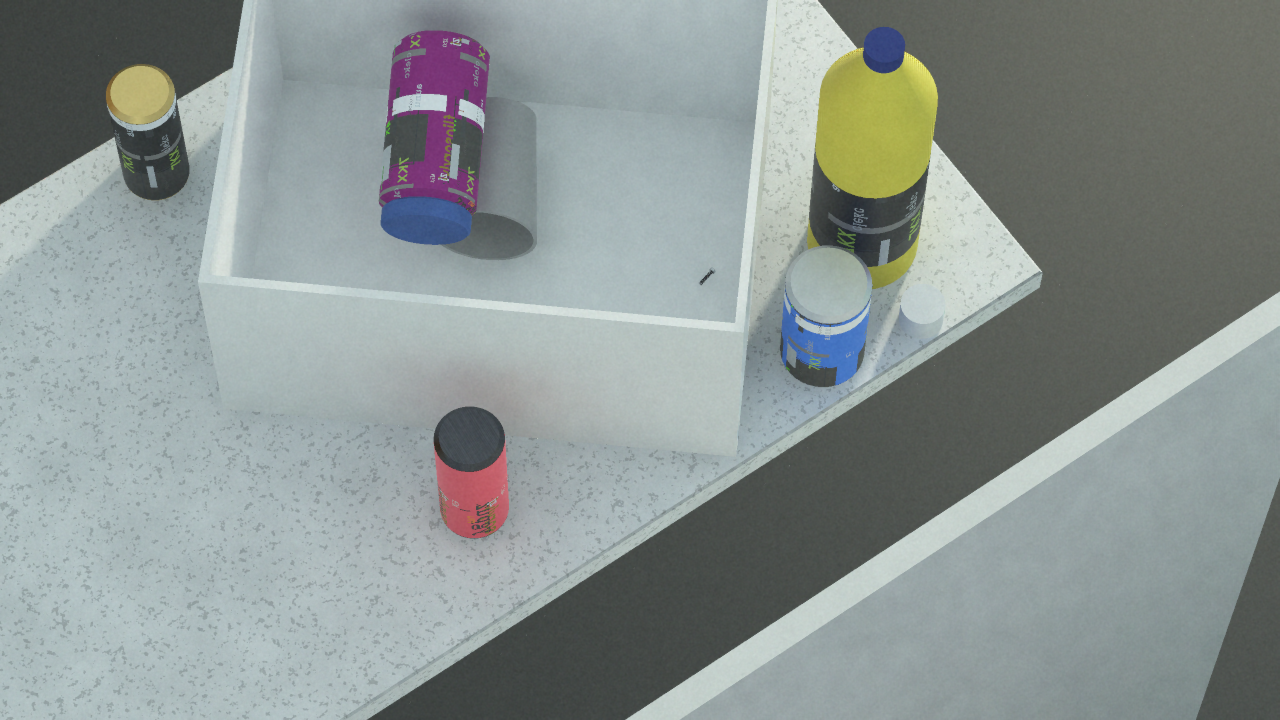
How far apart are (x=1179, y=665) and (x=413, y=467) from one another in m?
0.663

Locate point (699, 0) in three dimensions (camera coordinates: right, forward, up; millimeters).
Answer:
(45, 3229, 275)

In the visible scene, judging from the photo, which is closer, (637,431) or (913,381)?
(637,431)

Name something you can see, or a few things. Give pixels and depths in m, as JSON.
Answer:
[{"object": "cup", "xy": [505, 185], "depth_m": 3.280}]

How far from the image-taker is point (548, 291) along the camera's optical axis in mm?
3327

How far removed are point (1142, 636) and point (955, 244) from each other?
342 millimetres

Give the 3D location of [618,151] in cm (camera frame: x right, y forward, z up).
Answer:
(-1.7, 338.1, 16.7)

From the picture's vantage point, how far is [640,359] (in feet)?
10.267

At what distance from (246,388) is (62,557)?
19.0 centimetres

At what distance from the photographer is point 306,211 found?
11.012 feet

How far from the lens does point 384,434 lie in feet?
10.749

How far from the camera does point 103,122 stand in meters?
4.218

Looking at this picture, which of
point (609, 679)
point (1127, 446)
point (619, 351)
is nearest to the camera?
point (1127, 446)

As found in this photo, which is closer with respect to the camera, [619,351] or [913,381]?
[619,351]

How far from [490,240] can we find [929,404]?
85.8 cm

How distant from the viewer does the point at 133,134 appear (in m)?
3.261

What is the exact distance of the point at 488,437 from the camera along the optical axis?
3.128 m

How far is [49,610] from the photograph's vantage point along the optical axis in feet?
10.537
